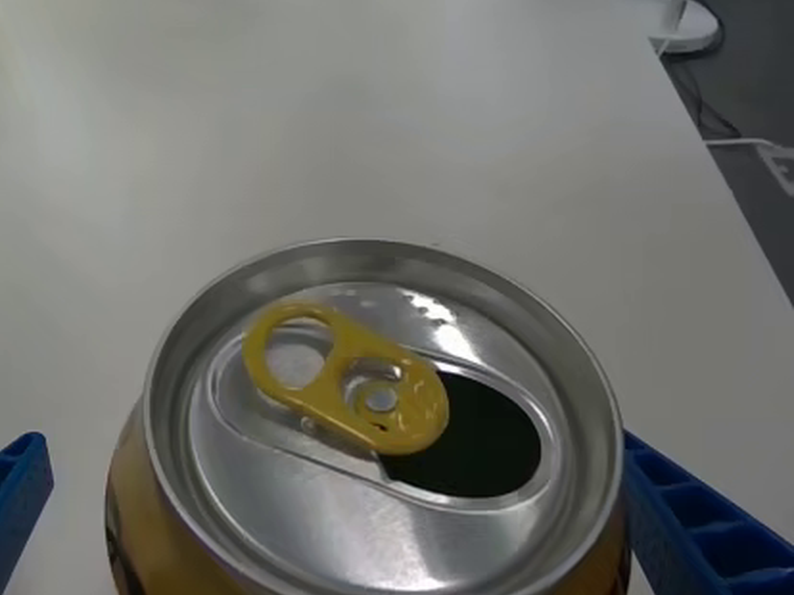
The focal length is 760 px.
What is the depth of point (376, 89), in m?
0.41
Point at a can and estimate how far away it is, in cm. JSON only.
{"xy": [338, 544], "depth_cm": 7.6}
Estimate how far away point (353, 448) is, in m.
0.09
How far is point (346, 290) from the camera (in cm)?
10.4
